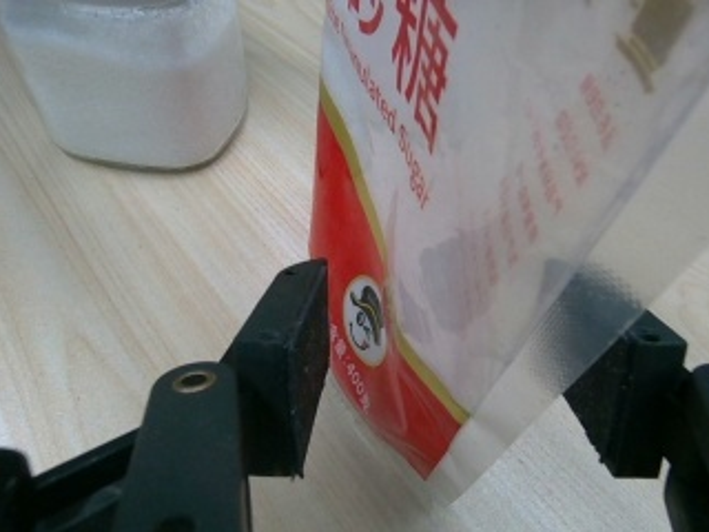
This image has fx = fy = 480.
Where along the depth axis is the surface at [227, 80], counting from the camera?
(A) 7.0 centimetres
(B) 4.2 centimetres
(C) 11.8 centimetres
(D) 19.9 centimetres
D
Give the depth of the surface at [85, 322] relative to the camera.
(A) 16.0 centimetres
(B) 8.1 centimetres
A
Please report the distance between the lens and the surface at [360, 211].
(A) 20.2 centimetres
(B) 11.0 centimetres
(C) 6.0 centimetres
B
